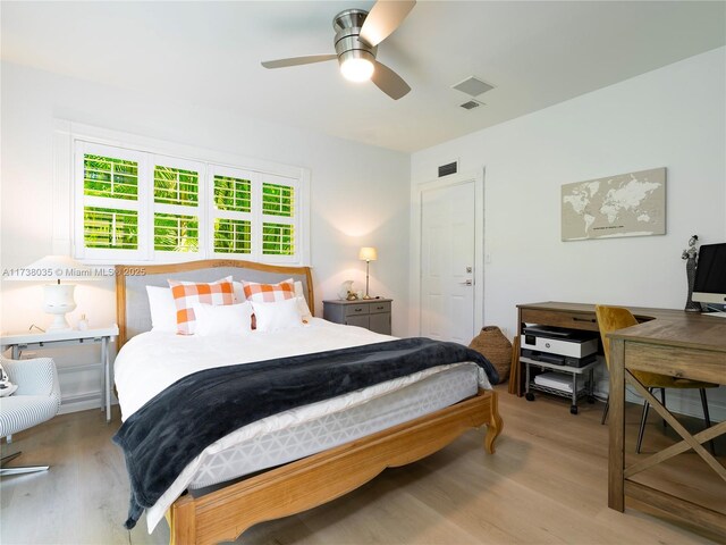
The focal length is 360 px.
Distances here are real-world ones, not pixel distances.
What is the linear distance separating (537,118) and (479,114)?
583mm

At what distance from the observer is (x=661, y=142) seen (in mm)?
2945

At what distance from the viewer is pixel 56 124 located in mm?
2906

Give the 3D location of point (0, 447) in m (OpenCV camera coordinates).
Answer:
(-2.30, 1.11, 2.31)

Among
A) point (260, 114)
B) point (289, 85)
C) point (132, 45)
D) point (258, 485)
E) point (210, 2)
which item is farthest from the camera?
point (260, 114)

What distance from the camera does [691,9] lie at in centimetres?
225

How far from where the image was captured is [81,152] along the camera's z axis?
9.86 feet

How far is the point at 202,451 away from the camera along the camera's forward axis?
1268mm

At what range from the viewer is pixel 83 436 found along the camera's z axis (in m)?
2.52

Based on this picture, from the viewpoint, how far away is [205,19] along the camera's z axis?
2322mm

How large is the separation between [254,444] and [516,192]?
360cm

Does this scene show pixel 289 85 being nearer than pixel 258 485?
No

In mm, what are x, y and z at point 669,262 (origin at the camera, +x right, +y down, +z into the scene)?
(2454, -77, 2906)

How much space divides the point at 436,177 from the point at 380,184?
2.41 feet

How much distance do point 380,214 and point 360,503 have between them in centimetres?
364

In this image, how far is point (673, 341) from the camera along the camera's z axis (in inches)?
61.1

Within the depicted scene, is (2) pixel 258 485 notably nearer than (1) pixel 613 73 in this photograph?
Yes

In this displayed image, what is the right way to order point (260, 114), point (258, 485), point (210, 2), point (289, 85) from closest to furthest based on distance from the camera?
point (258, 485) → point (210, 2) → point (289, 85) → point (260, 114)

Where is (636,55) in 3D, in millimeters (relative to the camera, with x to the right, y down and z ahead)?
(2060, -1633, 2732)

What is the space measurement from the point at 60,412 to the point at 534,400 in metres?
3.96

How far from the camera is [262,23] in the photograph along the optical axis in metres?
2.35

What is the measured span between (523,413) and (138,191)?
3813 mm
